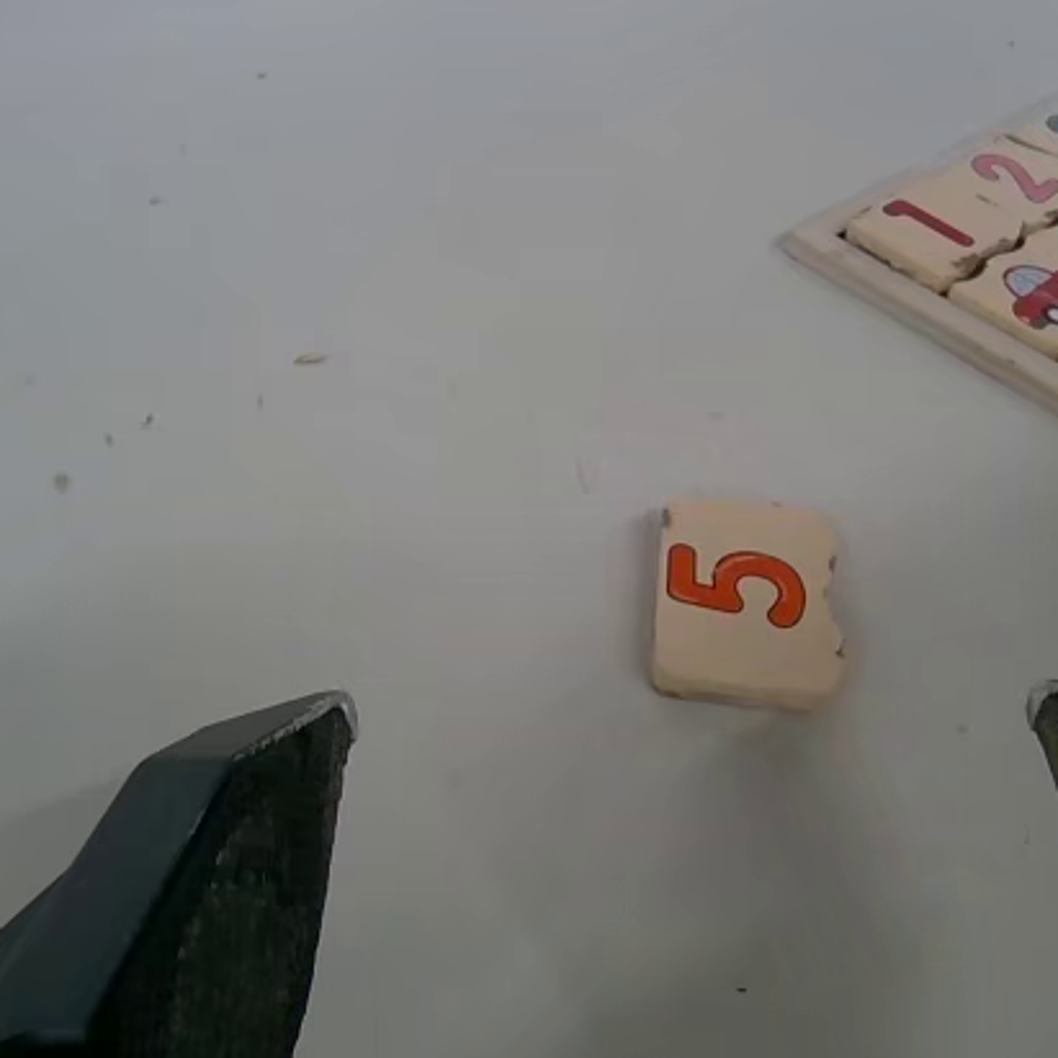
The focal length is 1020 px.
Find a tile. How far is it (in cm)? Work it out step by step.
Location: (747, 631)
Endpoints: (658, 599), (830, 609)
Apparent span = √((830 − 658)² + (609 − 599)²) = 172 px
Real span ≈ 2.6 cm
Depth = focal length × real span ÷ apparent span = 1020 × 2.6 ÷ 172 = 15.4 cm
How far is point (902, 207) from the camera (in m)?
0.221
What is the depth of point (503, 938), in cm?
11.7
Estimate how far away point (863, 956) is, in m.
0.121
